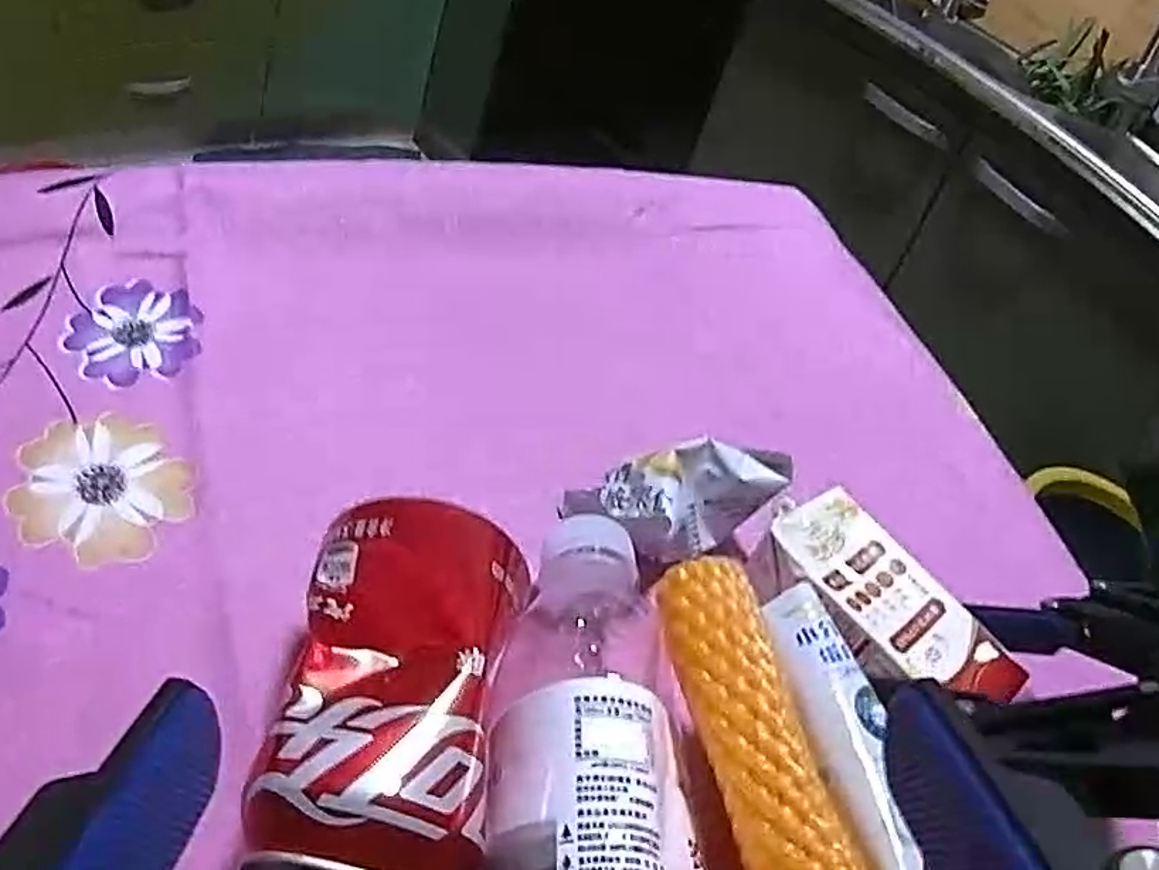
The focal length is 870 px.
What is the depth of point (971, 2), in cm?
122.5
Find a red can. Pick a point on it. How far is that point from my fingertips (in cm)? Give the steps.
Where the fingertips would meet: at (547, 684), depth ≈ 13.1 cm
Red can: at (364, 788), depth ≈ 17.6 cm
Forward = object depth - fingertip depth = 17.6 - 13.1 = 4.5 cm
Right of the fingertips ≈ -4.0 cm
Down from the fingertips ≈ 3.7 cm
Straight-line distance = √(forward² + right² + down²) = √(4.5² + (-4.0)² + 3.7²) = 7.1 cm
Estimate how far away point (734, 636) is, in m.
0.22
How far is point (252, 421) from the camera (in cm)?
33.0
